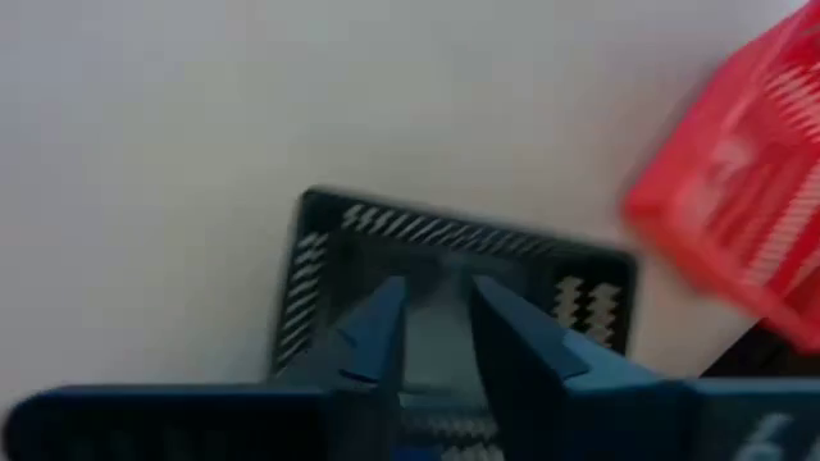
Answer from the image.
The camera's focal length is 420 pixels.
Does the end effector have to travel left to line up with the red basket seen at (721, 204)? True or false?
false
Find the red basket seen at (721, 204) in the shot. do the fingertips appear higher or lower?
lower
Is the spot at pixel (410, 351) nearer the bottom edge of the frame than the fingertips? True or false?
true
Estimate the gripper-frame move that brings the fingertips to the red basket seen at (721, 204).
right: 190 mm, down: 21 mm, forward: 160 mm
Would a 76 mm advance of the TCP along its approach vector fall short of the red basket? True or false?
true
